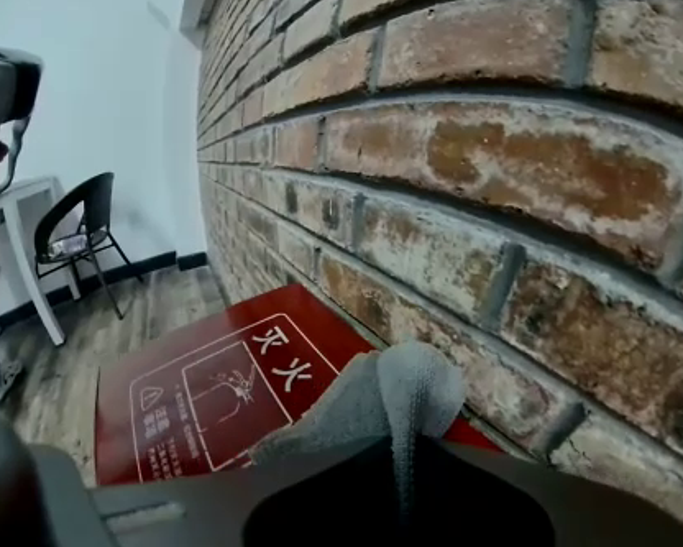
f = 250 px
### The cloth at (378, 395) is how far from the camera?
0.098 m

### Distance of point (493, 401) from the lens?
0.110 m

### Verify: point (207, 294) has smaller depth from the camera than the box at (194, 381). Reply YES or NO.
NO

